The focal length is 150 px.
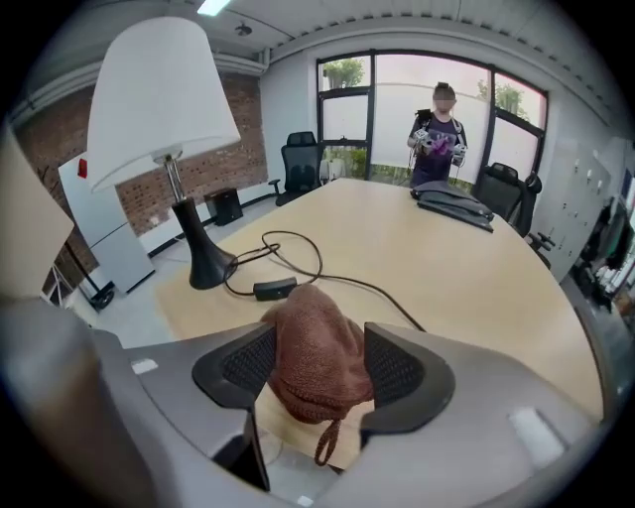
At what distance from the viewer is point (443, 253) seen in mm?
276

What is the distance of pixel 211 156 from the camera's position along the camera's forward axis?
1861mm

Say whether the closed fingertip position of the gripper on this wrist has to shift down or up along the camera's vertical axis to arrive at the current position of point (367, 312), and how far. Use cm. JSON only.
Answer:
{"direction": "down", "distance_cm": 2.9}

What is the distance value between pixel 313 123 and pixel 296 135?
3.167 feet

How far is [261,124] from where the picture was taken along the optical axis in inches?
91.98

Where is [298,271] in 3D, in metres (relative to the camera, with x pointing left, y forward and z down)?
(0.036, 0.246, 0.036)

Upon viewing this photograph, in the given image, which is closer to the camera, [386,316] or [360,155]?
[386,316]

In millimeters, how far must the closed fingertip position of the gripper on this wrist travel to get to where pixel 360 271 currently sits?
160

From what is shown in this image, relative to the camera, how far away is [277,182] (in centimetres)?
156.8

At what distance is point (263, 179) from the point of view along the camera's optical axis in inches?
114.69

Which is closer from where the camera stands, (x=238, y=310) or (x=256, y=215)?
(x=238, y=310)

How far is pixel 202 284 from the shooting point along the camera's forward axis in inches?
8.19

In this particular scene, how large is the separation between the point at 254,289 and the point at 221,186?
9.311ft

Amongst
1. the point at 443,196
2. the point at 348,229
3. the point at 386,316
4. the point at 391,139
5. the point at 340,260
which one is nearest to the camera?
the point at 386,316

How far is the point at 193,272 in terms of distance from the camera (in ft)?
0.690

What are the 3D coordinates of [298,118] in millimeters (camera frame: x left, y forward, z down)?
(367, 2038, -2222)

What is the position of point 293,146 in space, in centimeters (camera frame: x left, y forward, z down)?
(31.8, 156.6, -123.7)

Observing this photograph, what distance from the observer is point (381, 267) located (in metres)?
0.252

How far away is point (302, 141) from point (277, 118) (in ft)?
4.698

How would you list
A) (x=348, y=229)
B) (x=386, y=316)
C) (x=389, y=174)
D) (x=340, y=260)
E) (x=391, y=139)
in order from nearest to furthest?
(x=386, y=316)
(x=340, y=260)
(x=348, y=229)
(x=391, y=139)
(x=389, y=174)

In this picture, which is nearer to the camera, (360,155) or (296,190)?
(296,190)

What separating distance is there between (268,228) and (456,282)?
0.426 m

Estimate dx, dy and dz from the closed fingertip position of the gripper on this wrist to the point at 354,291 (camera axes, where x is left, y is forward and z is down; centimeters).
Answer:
(-5.8, 10.6, 0.8)

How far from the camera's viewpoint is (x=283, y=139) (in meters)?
2.380

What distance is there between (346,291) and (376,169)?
8.297 feet

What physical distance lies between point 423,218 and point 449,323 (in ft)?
1.190

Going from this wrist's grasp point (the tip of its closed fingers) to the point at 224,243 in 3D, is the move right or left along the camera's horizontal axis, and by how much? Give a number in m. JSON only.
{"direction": "left", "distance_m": 0.217}
